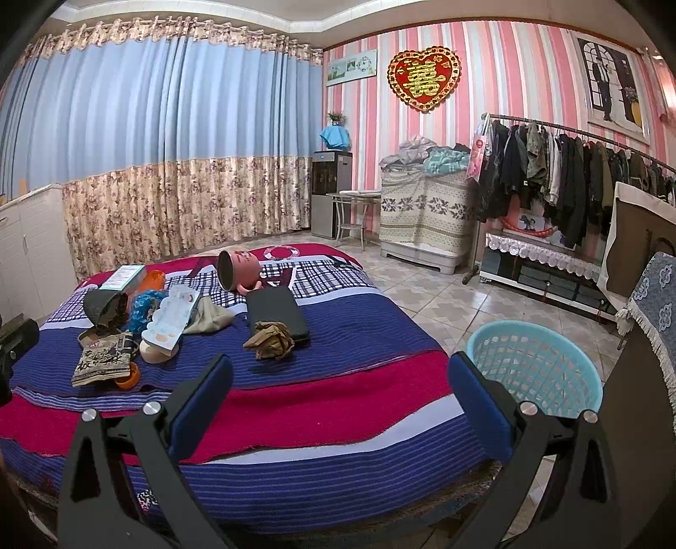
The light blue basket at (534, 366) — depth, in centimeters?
About 37.3 cm
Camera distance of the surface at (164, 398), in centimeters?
About 21.7 cm
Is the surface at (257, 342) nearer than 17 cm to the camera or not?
No
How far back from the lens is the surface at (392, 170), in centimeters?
About 207.3 cm
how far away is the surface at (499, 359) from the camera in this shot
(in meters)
About 0.403 m
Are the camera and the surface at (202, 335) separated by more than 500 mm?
No
